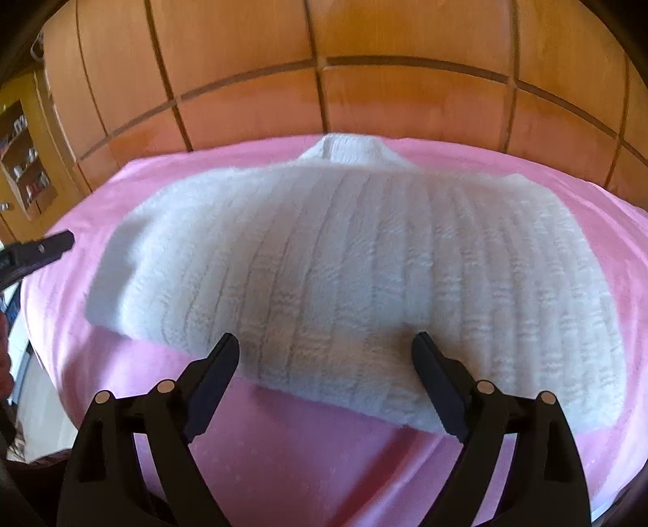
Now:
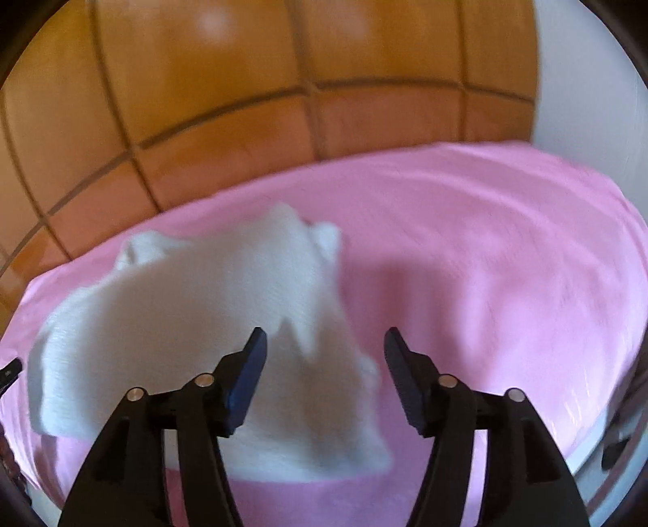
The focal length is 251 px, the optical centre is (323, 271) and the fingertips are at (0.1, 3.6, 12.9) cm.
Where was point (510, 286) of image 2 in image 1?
[647, 324]
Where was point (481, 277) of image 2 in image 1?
[636, 308]
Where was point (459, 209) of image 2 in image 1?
[619, 249]
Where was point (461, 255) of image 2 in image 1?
[628, 286]
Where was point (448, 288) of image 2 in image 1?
[622, 306]
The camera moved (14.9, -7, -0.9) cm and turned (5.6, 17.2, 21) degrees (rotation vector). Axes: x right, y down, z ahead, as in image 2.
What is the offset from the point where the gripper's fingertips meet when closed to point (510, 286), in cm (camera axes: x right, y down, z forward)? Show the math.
In image 1: (647, 324)
Lens distortion: too large to triangulate
Estimated depth ≈ 18.5 cm
Right of the camera ≈ 17.4 cm
Down from the camera ≈ 1.5 cm
From the fingertips = (right, down, depth) - fingertips = (17.4, 1.5, 18.5) - (0.1, 3.6, 12.9) = (17.3, -2.1, 5.6) cm
Between the fingers? no
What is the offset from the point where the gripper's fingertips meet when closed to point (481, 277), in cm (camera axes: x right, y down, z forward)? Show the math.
In image 1: (636, 308)
Lens distortion: too large to triangulate
Estimated depth ≈ 20.0 cm
Right of the camera ≈ 14.6 cm
Down from the camera ≈ 0.6 cm
From the fingertips = (right, down, depth) - fingertips = (14.6, 0.6, 20.0) - (0.1, 3.6, 12.9) = (14.5, -3.0, 7.1) cm
Between the fingers? no
